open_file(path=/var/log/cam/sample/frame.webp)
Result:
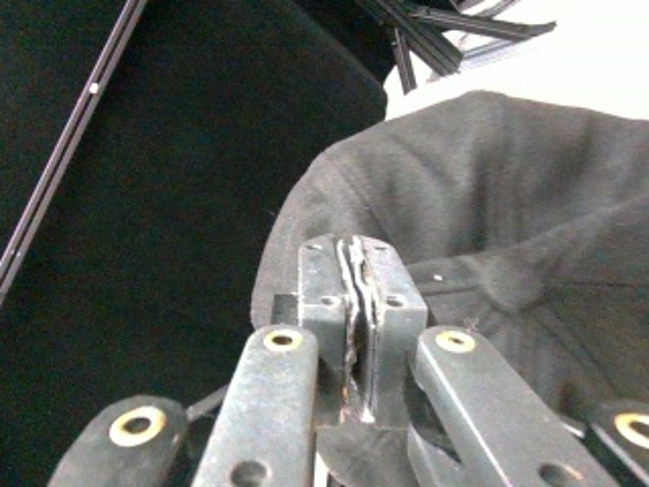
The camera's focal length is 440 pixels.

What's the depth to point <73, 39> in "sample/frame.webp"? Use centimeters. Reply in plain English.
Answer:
Its depth is about 99.9 centimetres.
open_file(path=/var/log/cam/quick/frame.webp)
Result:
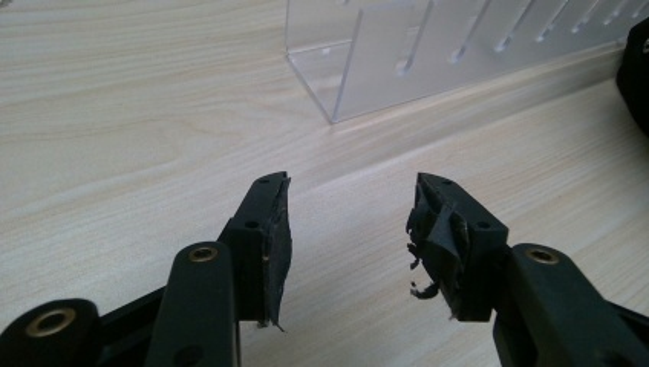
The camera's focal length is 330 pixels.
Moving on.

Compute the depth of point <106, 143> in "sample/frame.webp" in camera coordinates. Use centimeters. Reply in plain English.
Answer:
106.5 centimetres from the camera.
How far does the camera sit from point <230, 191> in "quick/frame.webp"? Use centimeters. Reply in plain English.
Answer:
Approximately 16.0 centimetres.
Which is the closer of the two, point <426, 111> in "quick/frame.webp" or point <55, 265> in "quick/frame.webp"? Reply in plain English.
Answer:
That would be point <55, 265> in "quick/frame.webp".
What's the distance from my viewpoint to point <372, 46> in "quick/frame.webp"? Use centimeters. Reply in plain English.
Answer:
Estimated at 15.5 centimetres.
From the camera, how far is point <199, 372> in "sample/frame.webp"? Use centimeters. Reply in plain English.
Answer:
It's 126.9 centimetres away.
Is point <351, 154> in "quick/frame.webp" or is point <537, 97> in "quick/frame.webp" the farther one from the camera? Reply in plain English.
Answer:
point <537, 97> in "quick/frame.webp"
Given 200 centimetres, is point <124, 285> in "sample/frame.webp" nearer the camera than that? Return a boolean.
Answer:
true
